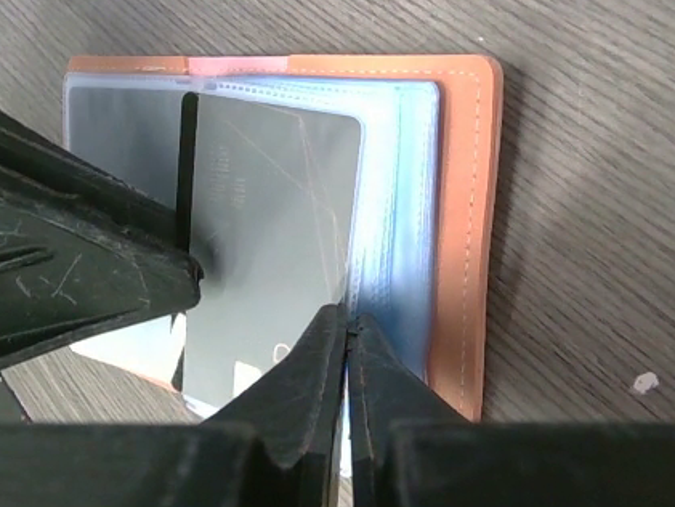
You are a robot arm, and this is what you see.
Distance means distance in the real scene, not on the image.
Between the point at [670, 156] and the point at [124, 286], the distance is 123 millimetres.
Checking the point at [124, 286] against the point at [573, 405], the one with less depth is the point at [573, 405].
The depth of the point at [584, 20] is 118 millimetres.
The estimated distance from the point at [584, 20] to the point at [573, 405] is 77 millimetres.
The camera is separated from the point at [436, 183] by 130 millimetres.
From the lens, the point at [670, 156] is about 112 millimetres away.
